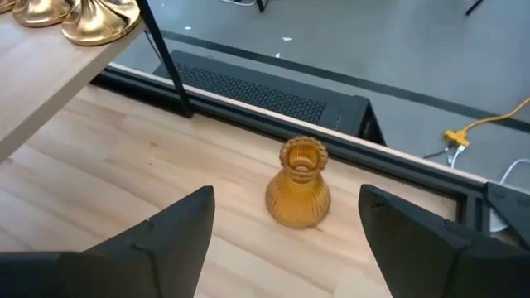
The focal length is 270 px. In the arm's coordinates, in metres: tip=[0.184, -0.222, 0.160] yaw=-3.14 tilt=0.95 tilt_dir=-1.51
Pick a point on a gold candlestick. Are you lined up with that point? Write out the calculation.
Gold candlestick: at (102, 20)
Going straight down, the gripper lands at: (287, 272)
Error right in the picture ≈ -0.146 m
Error up in the picture ≈ 0.167 m
Picture right, in the arm's axes = (cos(yaw), sin(yaw)) = (cos(-3.14), sin(-3.14)) = (-1.000, -0.002)
Picture up, in the arm's axes = (-sin(yaw), cos(yaw)) = (0.002, -1.000)
Move = error right × picture right + error up × picture up = -0.146 × (-1.000, -0.002) + 0.167 × (0.002, -1.000) = (0.146, -0.167) m
New position = tip + move = (0.184, -0.222) + (0.146, -0.167) = (0.330, -0.389) m
Distance to move = √(0.146² + (-0.167)²) = 0.222 m
Lined up (within 0.02 m)? 0.222 ≥ 0.02, so no
